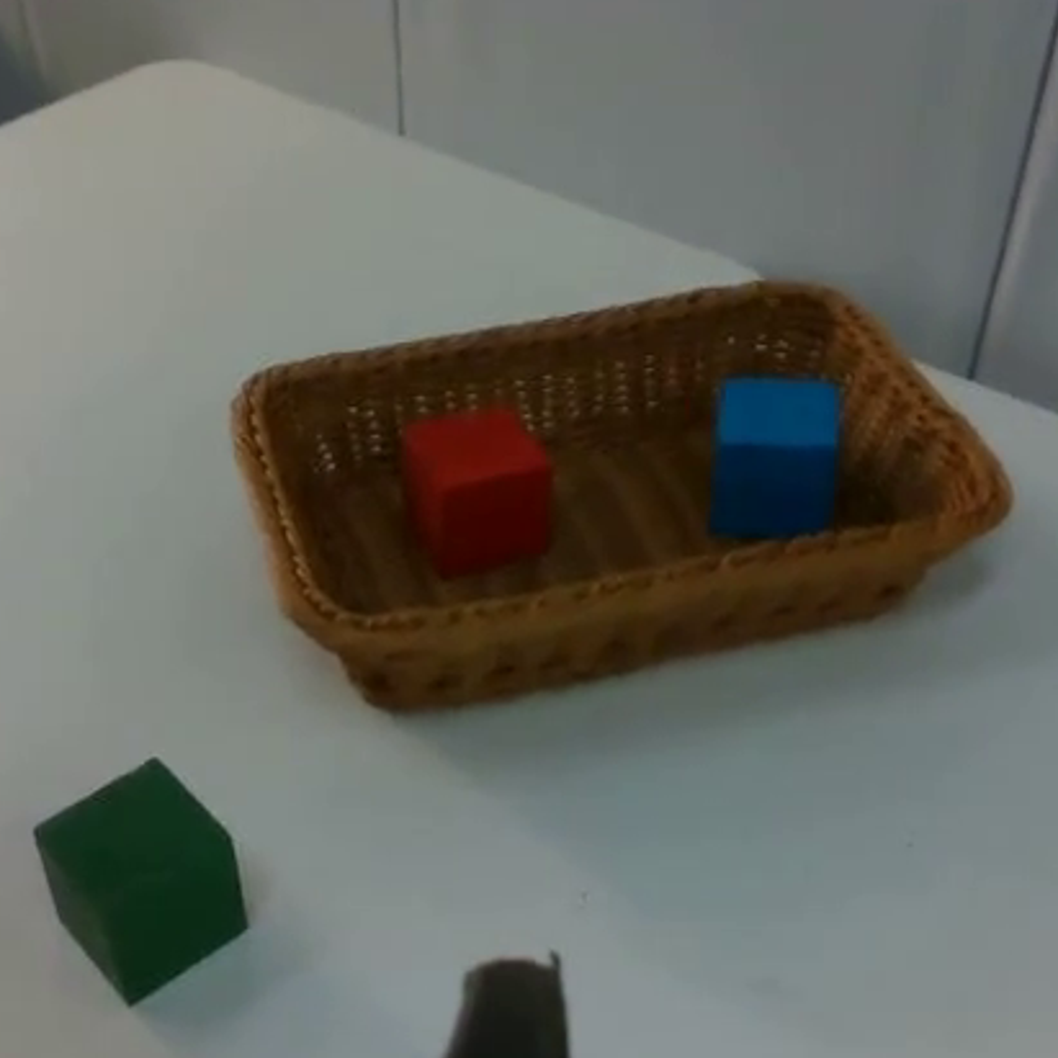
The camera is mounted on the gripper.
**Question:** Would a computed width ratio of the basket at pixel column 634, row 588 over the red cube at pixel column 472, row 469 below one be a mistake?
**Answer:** yes

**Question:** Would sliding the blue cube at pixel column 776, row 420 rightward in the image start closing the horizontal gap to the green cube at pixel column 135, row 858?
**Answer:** no

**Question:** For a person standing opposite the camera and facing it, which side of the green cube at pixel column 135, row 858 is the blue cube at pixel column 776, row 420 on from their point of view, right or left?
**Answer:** left

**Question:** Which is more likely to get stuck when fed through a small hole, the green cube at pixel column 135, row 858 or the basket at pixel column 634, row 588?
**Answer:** the basket

